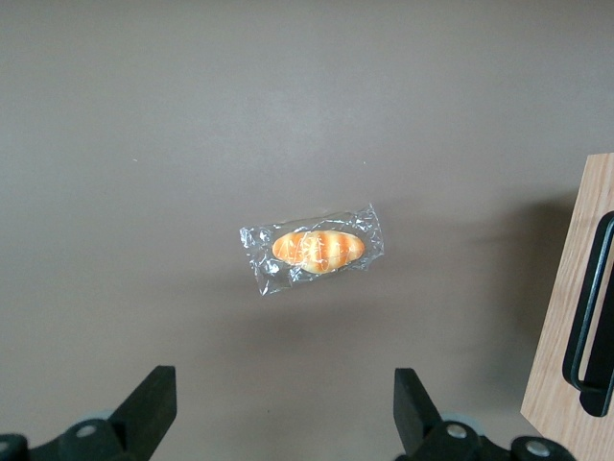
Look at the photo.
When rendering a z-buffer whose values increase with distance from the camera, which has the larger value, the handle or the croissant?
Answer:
The croissant.
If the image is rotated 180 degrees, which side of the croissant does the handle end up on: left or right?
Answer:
Left.
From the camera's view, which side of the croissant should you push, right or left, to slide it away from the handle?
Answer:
Right.
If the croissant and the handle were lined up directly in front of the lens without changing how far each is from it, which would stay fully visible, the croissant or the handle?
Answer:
The handle.
